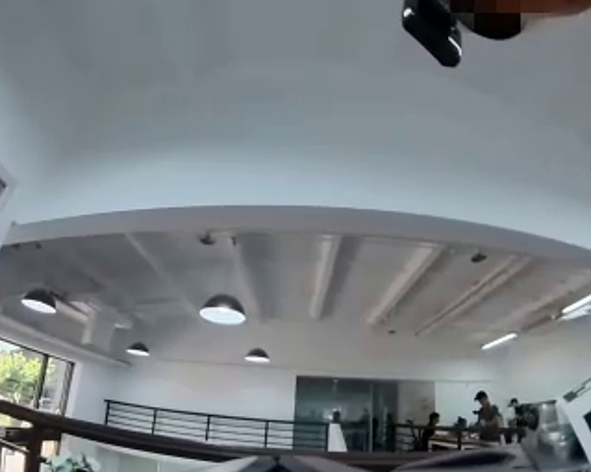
> Estimate the distance between the camera and pixel (149, 293).
4.85m
> Give me the range from the camera to pixel (371, 106).
1.91m
> which one closer to camera, pixel (510, 261) or pixel (499, 298)?
pixel (510, 261)
> does the camera sit more than 3m from pixel (330, 93)
True or false?
false
